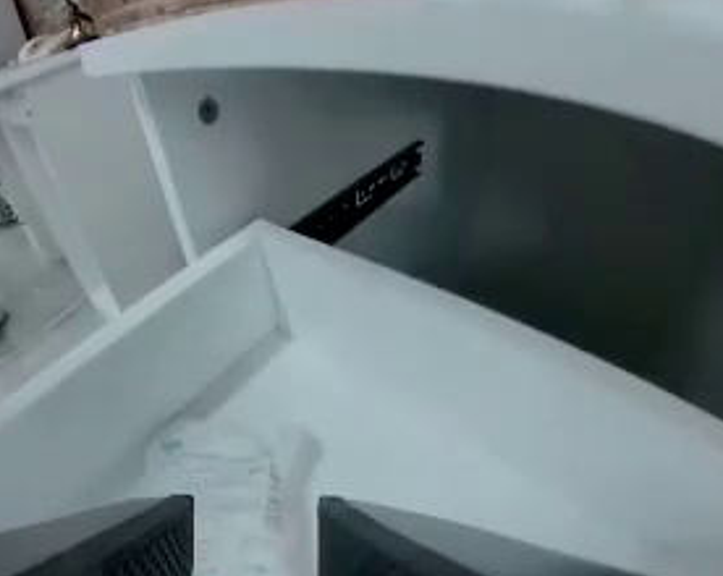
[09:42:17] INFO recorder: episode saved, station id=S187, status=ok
### Depth estimate for the spot at pixel (11, 352), please.
About 90.1 centimetres

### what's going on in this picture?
a gripper's two dark jaws are over an open white drawer with a crinkly whitish plastic-looking item inside, and a black slide rail shows behind it.

### Say the depth of the spot at pixel (467, 407).
About 19.8 centimetres

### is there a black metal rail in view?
yes, there's one on the inside wall of the cabinet.

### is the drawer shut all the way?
no, it's pulled open.

### Which is farther from the spot the photo was taken from, the drawer floor near (459, 414) or the point near (234, 514)?
The drawer floor

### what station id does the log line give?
S187

### Tell me the distance between the camera and the spot at pixel (307, 422).
About 21.7 centimetres

